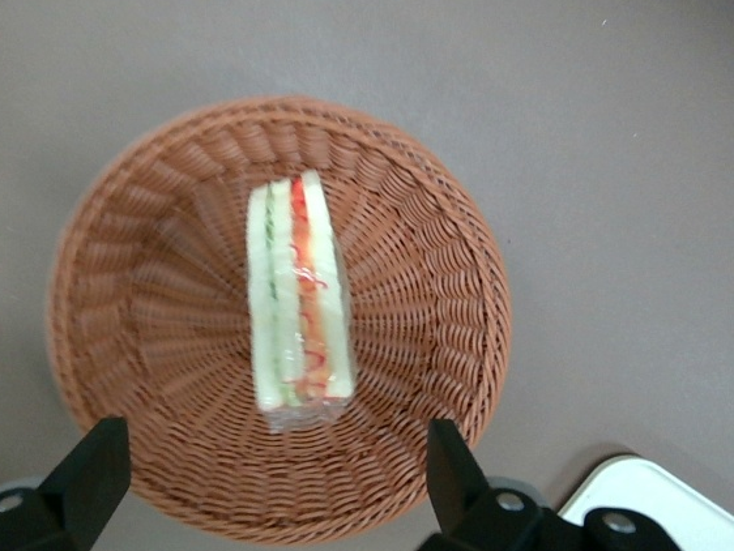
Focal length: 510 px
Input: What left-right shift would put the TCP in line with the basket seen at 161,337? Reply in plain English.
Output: The off-center distance of the basket from the gripper centerline is 10.0 cm to the left.
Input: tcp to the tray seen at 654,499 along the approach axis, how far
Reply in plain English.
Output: Looking down the gripper's axis, the fingertips are behind the tray by 20.3 cm.
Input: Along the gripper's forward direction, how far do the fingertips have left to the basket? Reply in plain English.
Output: The axial distance from the jaws to the basket is 19.7 cm.
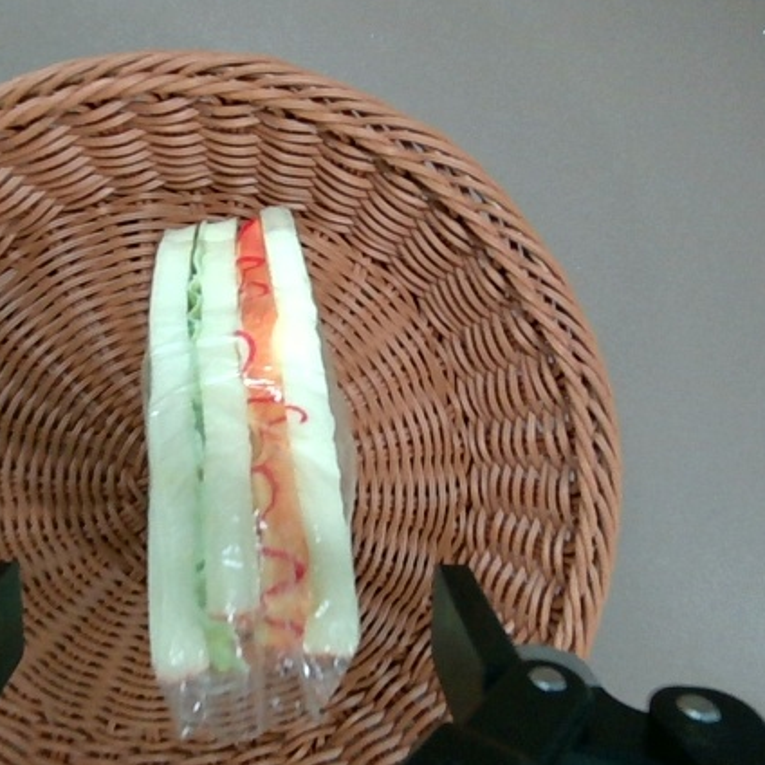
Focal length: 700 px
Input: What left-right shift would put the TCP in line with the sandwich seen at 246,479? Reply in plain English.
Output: The off-center distance of the sandwich seen at 246,479 from the gripper centerline is 0.3 cm to the right.
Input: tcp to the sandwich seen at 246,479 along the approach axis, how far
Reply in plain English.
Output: Looking down the gripper's axis, the fingertips are behind the sandwich seen at 246,479 by 1.0 cm.
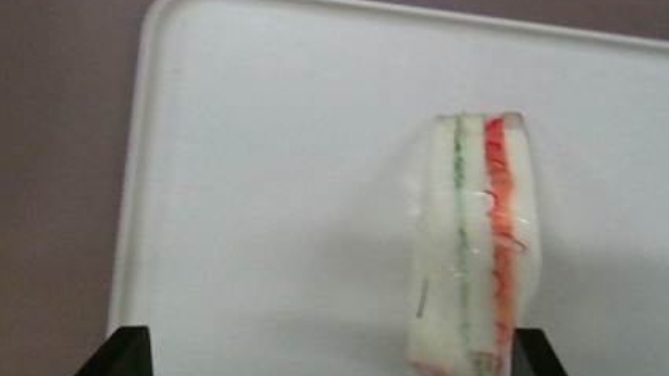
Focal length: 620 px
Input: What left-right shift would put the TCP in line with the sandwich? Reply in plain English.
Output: The off-center distance of the sandwich from the gripper centerline is 5.7 cm to the right.
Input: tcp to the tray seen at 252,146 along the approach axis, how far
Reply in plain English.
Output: Looking down the gripper's axis, the fingertips are behind the tray by 18.9 cm.
